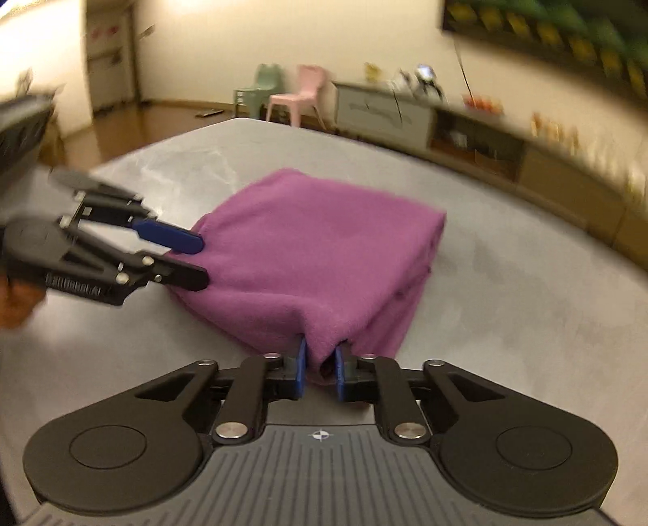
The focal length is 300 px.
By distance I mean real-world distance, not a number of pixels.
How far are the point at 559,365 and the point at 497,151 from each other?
155.2 centimetres

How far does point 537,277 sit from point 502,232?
79 mm

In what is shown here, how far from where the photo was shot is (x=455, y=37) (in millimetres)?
1180

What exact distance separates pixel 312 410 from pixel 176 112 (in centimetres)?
371.5

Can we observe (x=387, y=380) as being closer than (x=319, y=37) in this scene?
Yes

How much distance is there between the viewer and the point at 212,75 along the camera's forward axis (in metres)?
2.579

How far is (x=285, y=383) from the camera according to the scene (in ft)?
0.278

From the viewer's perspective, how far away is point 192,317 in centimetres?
21.1

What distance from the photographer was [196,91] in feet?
9.408

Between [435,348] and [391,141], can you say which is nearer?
[435,348]

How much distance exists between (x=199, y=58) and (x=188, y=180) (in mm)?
3330

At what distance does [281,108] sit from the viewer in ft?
7.129

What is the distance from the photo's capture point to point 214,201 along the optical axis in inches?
13.46

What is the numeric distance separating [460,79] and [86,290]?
1871mm

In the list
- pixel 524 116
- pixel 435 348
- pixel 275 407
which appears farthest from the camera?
pixel 524 116

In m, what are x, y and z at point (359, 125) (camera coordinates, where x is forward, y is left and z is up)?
(1.584, -0.210, 0.848)

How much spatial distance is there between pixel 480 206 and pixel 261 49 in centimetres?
259.9

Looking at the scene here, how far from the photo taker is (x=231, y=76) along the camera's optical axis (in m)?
2.416

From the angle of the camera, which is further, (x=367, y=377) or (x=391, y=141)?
(x=391, y=141)

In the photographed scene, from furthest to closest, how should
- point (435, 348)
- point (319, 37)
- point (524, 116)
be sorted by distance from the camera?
point (319, 37) → point (524, 116) → point (435, 348)

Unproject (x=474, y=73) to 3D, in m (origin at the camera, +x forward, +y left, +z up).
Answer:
(1.250, -0.845, 1.110)

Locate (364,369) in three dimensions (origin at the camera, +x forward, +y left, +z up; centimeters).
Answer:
(9.6, -1.4, -3.2)

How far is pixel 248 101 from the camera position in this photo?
206.0 cm
